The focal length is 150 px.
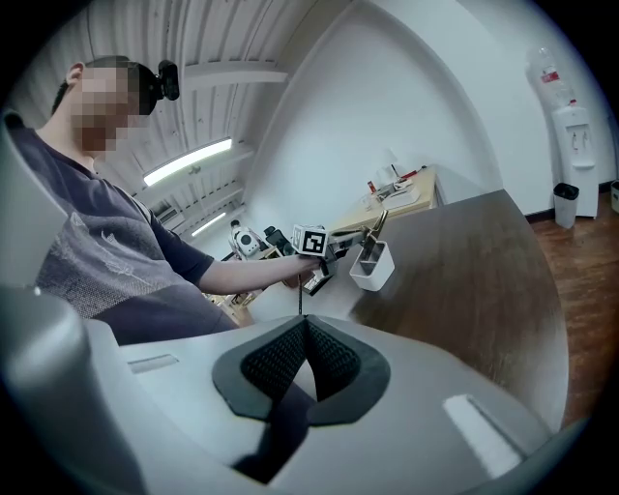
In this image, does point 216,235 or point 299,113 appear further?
point 216,235

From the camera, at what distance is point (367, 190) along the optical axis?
178.5 centimetres

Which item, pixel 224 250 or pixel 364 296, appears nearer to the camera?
pixel 364 296

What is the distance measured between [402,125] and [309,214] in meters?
2.061

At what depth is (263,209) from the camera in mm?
3884

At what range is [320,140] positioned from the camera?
1734mm

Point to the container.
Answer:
(371,266)

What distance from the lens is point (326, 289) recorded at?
0.552 m

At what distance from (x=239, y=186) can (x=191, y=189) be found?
1.362 metres

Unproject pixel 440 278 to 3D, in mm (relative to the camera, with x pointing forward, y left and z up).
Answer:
(272, -317, -80)

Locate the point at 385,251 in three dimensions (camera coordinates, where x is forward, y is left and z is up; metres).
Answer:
(0.386, -0.223, -0.018)

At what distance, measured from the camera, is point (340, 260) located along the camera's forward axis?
0.688 metres

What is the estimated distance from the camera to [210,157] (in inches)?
84.38

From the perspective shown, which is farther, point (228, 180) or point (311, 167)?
point (228, 180)

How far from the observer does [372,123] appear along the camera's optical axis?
1228 millimetres

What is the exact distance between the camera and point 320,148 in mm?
1810

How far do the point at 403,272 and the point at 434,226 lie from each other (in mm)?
240

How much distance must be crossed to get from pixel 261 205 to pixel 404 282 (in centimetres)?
396.9
